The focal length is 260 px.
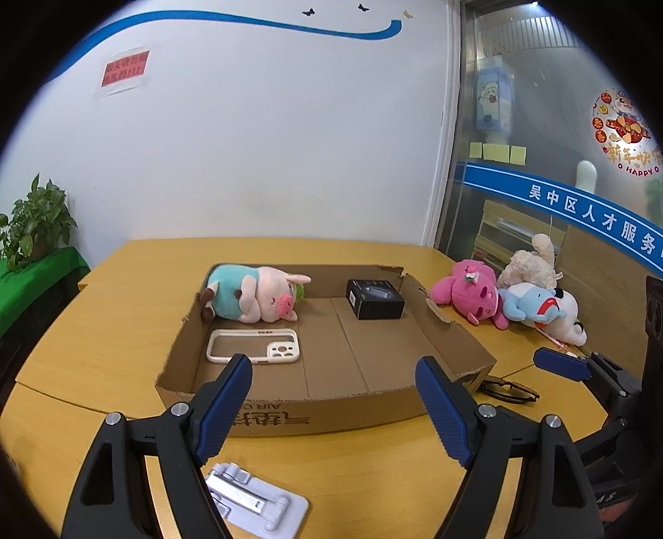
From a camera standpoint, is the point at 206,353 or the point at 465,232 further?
the point at 465,232

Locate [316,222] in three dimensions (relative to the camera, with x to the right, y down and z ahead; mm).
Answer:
(-60, -245, 986)

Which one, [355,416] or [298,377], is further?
[298,377]

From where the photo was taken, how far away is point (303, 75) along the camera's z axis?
2.278 feet

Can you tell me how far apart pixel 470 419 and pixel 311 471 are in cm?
24.3

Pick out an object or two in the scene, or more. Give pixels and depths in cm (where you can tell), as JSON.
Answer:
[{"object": "worktop", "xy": [373, 469], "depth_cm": 24.1}, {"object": "cardboard box", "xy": [332, 409], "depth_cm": 25.0}, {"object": "white phone stand", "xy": [257, 504]}]

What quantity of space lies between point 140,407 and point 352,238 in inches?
37.44

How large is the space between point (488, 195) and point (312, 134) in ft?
2.44

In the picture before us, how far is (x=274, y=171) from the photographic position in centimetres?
85.2

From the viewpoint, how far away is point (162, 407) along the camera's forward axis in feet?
0.85

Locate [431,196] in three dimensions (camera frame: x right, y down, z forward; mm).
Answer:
(451, -404, 1052)

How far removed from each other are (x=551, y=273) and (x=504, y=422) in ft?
2.57

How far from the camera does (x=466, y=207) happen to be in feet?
3.33

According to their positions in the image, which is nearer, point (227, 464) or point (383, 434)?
point (227, 464)

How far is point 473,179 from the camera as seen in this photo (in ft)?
3.09

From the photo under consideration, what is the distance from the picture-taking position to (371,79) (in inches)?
29.51

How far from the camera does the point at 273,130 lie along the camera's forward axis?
77.7 cm

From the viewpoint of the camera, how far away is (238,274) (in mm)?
420
